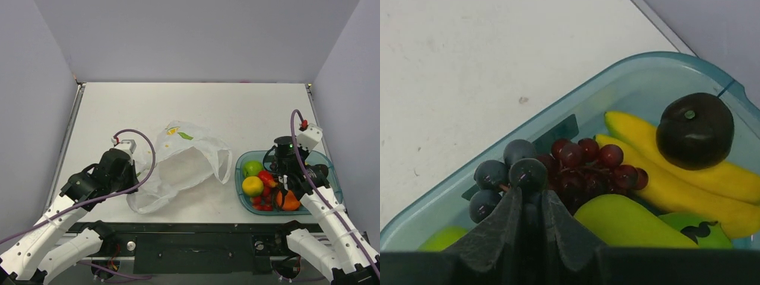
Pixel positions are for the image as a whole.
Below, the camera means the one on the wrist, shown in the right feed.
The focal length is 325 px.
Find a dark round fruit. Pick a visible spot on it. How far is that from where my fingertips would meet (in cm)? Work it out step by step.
Where the fingertips would meet: pixel (530, 195), depth ≈ 14.9 cm
Dark round fruit: pixel (696, 130), depth ≈ 25.9 cm
Forward = object depth - fingertip depth = 25.9 - 14.9 = 11.0 cm
Right of the fingertips ≈ 13.1 cm
Down from the fingertips ≈ -3.9 cm
Distance = √(forward² + right² + down²) = √(11.0² + 13.1² + (-3.9)²) = 17.5 cm
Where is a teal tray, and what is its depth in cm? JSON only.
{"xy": [671, 60], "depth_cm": 29.1}
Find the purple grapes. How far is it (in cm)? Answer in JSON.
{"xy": [511, 172], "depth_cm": 15.2}
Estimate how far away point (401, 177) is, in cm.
36.6
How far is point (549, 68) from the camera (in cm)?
38.6
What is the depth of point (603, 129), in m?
0.33
